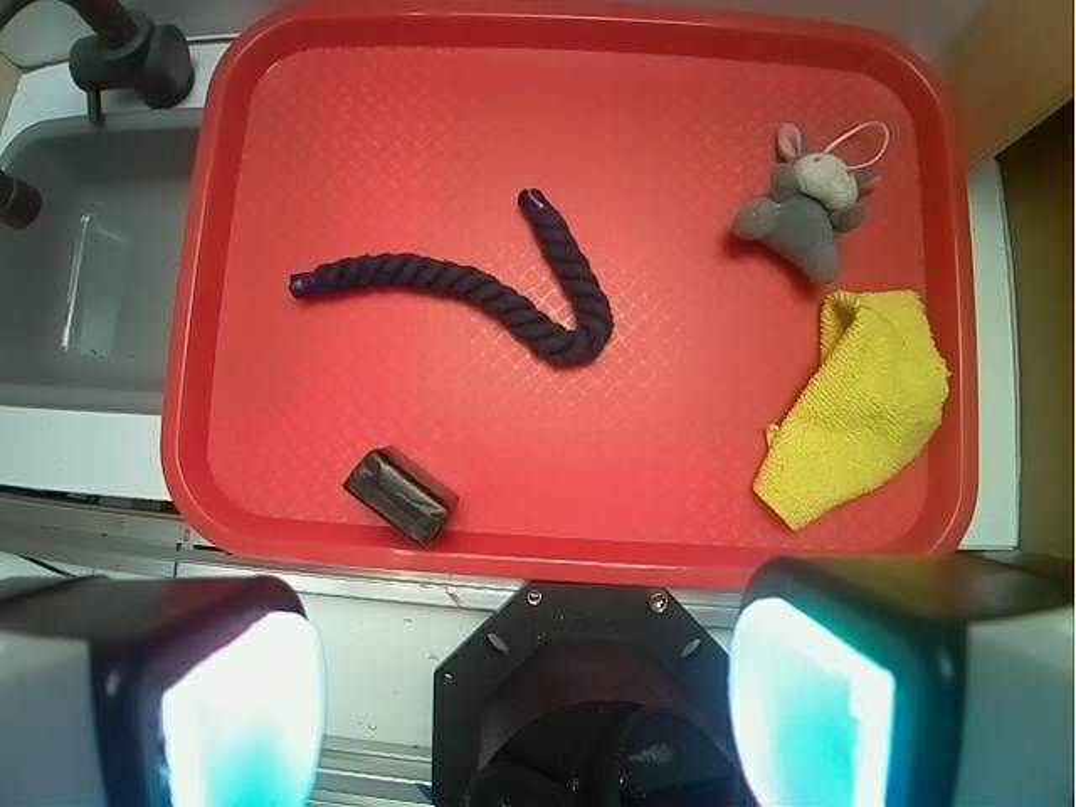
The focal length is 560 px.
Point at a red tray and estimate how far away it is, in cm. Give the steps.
Location: (251, 100)
Opposite edges: (181, 274), (972, 309)
Size in pixels = √((972 - 181)² + (309 - 274)²) = 792 px
Real size ≈ 41.8 cm
Distance from the camera = focal length × real size / size in pixels = 560 × 41.8 / 792 = 29.6 cm
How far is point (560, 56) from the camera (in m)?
0.31
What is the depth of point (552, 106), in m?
0.30
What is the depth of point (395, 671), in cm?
28.6
